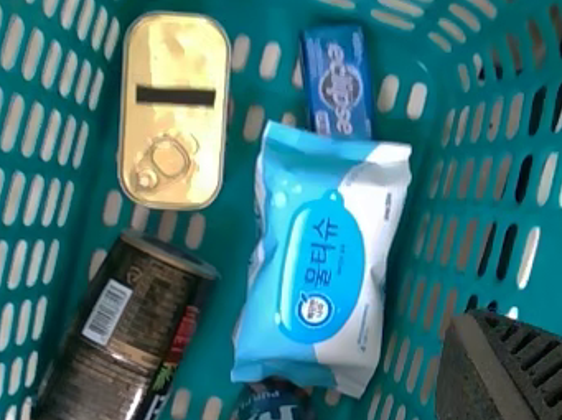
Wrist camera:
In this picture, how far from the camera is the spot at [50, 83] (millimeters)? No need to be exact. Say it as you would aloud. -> three hundred ten millimetres
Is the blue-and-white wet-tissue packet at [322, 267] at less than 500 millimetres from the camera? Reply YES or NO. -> YES
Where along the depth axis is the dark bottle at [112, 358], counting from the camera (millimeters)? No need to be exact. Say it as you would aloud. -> three hundred twenty-five millimetres
